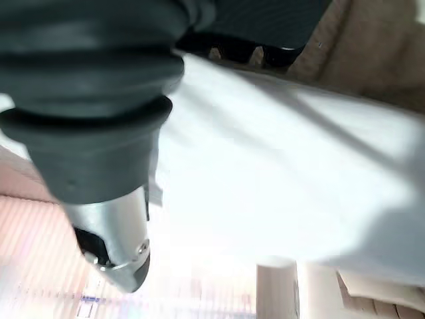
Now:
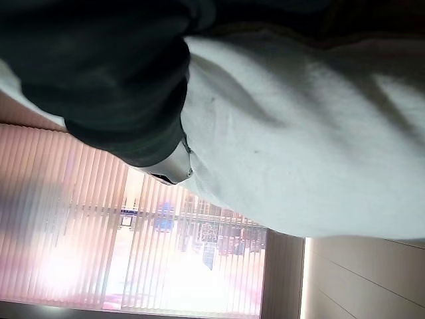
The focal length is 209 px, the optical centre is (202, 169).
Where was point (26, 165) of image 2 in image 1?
out of view
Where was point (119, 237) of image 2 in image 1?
out of view
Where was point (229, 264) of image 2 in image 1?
out of view
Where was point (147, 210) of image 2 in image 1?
[112, 296]
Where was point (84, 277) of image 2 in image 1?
out of view
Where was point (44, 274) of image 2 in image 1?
out of view
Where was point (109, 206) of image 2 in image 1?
[66, 291]
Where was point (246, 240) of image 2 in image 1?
out of view
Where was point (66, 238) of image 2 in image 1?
out of view
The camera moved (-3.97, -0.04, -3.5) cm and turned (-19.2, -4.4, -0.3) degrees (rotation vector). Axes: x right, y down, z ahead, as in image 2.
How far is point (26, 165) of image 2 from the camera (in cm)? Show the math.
In image 1: out of view, so can't triangulate
Depth by eye ≈ 154.7 cm
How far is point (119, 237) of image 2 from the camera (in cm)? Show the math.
In image 1: out of view, so can't triangulate
Depth by eye ≈ 155.4 cm
